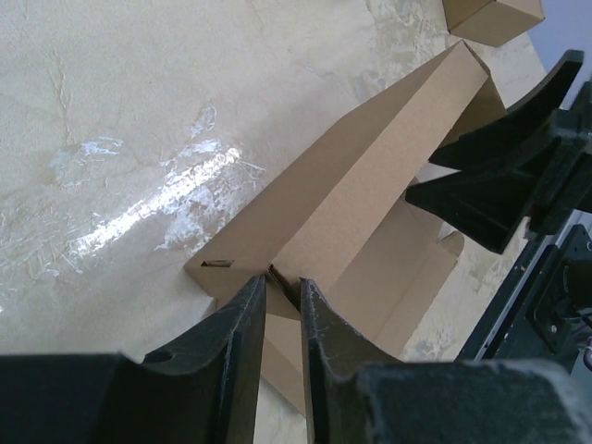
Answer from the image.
The spot at pixel (32,67) is at a depth of 0.223 m.
The segment joining the spot at pixel (163,83) and the spot at pixel (510,125) has a length of 0.256 m.
In the comparison between the spot at pixel (468,191) and the spot at pixel (215,363), the closer to the camera is the spot at pixel (215,363).
The spot at pixel (510,125) appears at a camera distance of 0.262 m.
